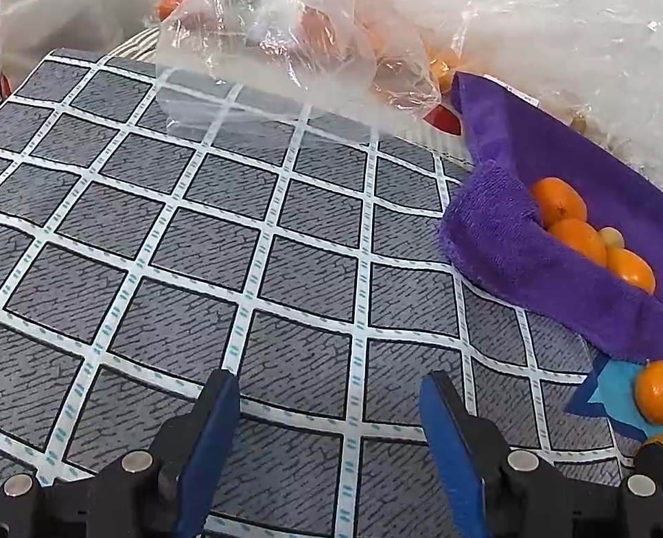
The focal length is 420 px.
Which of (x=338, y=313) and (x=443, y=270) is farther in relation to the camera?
(x=443, y=270)

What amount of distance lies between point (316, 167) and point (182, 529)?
0.178 meters

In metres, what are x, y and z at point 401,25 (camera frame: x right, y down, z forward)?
(0.057, -0.197, 0.298)

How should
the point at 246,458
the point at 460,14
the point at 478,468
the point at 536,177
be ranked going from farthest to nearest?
the point at 460,14 > the point at 536,177 > the point at 246,458 > the point at 478,468

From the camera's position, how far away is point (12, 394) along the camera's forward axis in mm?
94

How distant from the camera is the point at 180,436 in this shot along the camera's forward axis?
82 millimetres

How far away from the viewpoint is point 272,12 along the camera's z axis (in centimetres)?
24.4

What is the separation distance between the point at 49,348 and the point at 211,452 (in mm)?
69

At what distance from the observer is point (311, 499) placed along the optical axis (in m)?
0.110

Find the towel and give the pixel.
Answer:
(610, 270)

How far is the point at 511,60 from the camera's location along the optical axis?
0.352 meters

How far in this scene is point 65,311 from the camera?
0.121m

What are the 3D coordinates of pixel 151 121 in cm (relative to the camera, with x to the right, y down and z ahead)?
(-9.2, -7.6, 19.4)

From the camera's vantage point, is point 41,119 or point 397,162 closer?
point 41,119

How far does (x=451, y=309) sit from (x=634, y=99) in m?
0.408

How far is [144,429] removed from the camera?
0.107 meters

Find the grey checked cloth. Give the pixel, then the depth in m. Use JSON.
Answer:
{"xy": [130, 276], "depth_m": 0.139}

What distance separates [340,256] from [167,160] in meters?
0.093

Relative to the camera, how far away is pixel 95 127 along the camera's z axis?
18.1cm
